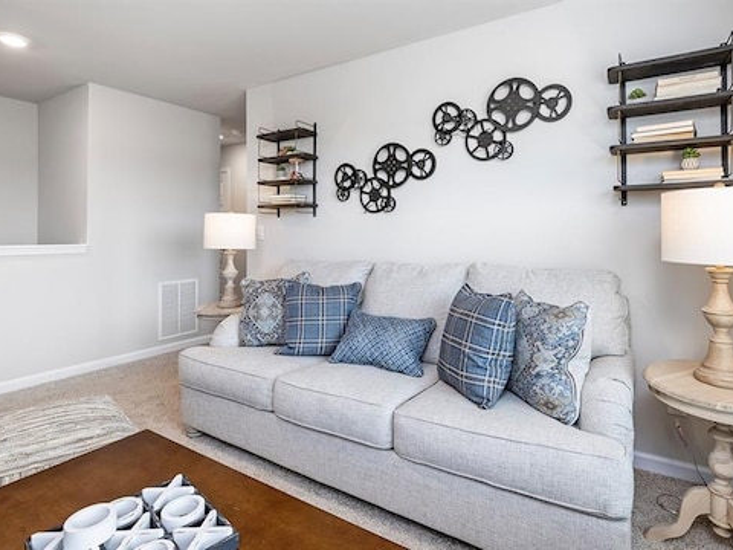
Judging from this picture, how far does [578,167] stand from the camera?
219cm

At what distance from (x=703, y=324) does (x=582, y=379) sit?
0.83 m

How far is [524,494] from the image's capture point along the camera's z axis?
1.39 metres

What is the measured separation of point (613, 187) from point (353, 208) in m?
1.68

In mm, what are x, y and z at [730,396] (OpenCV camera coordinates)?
(1216, 405, 1364)

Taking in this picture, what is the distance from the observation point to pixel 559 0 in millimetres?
2204

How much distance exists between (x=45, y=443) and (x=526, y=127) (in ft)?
8.41

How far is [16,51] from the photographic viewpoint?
3129 millimetres

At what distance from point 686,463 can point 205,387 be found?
2403 millimetres

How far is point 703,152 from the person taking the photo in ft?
6.17

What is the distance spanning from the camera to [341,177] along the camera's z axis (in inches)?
125

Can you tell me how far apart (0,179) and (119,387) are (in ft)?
7.62

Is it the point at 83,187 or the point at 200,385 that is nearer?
the point at 200,385

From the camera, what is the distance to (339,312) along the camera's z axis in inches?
93.5

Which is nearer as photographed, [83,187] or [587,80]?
[587,80]

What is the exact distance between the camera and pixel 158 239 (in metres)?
4.26

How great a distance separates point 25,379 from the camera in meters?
3.49

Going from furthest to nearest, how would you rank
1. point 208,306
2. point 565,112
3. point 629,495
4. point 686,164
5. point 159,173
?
point 159,173 > point 208,306 > point 565,112 > point 686,164 > point 629,495

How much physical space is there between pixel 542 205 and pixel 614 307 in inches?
27.7

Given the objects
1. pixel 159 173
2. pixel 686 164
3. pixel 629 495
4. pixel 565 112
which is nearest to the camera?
pixel 629 495

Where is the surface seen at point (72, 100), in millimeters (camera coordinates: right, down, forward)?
(-2475, -1485, 3901)

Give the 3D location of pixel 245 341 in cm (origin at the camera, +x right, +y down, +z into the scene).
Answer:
(-68, 38, 254)

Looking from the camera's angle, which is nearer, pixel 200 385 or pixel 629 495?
pixel 629 495
